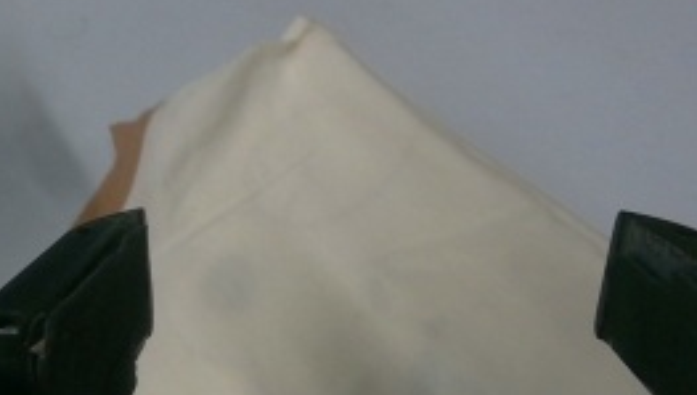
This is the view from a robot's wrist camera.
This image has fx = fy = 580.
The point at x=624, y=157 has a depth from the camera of 21.5 cm.
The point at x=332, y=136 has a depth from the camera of 23.3 cm.
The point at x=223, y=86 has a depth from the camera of 25.6 cm.
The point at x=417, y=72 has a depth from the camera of 25.0 cm.
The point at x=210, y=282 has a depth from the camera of 19.8 cm.
